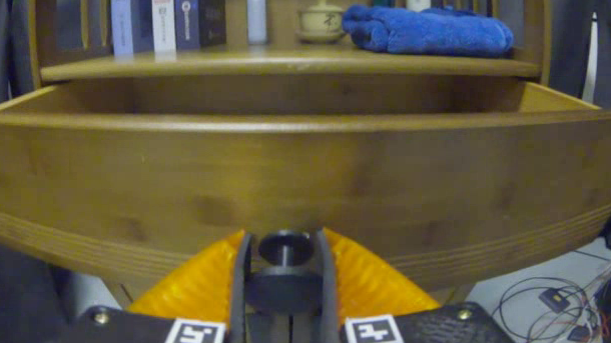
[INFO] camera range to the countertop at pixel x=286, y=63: 256 mm
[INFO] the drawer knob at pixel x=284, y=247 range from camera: 146 mm
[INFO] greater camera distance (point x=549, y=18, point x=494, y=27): Point x=494, y=27
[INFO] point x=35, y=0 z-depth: 202 mm
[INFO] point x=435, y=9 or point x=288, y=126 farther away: Point x=435, y=9
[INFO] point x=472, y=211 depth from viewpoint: 161 mm
